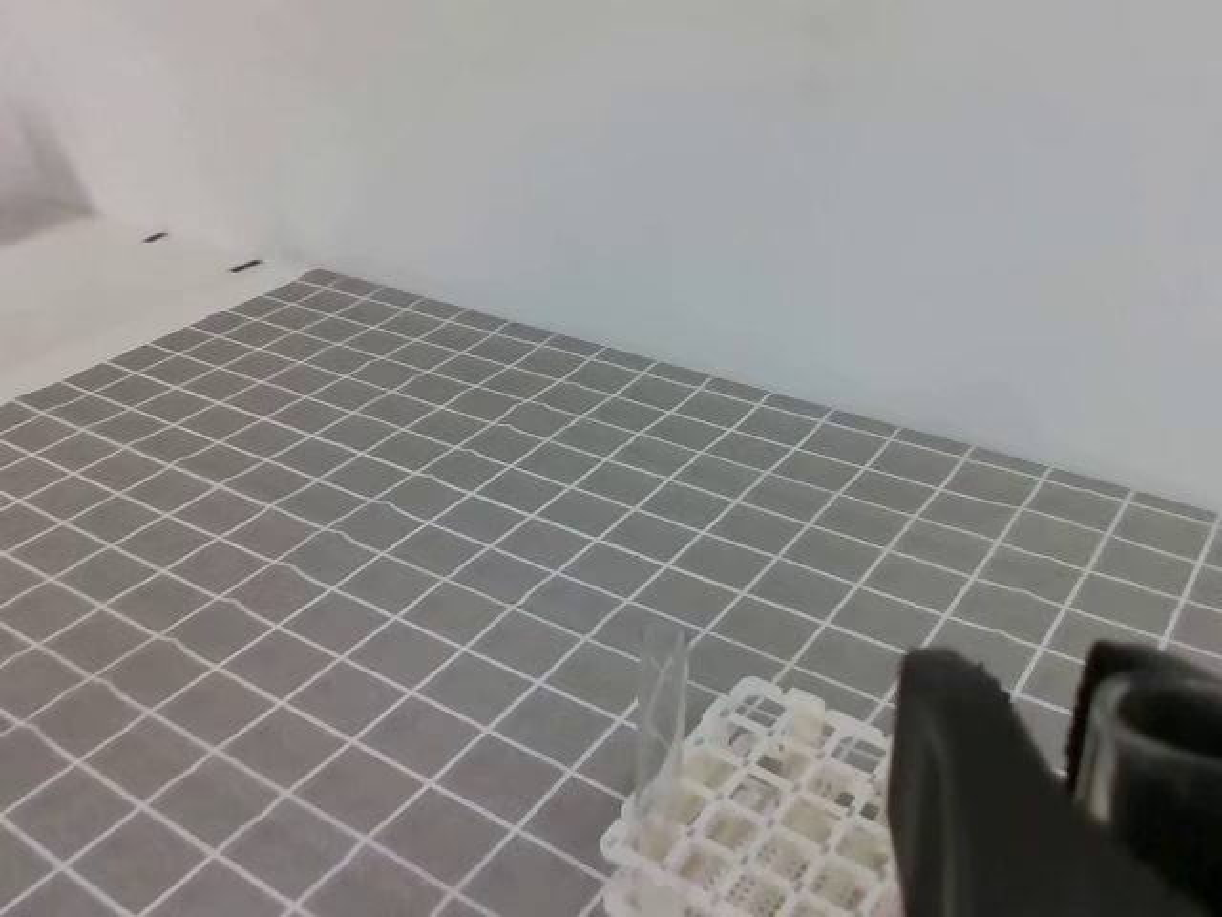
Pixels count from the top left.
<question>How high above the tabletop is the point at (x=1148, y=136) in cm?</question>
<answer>It's 20.3 centimetres up.</answer>
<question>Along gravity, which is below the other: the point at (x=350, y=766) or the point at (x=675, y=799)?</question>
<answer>The point at (x=350, y=766) is lower.</answer>
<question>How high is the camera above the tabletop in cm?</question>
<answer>It's 36.7 centimetres up.</answer>
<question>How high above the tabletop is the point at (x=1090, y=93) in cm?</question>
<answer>Its height is 22.2 centimetres.</answer>
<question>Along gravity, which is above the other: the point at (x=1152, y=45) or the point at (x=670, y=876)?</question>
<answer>The point at (x=1152, y=45) is higher.</answer>
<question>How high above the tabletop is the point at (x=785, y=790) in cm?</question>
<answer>Its height is 6.1 centimetres.</answer>
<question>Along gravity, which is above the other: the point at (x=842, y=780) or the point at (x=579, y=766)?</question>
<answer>The point at (x=842, y=780) is higher.</answer>
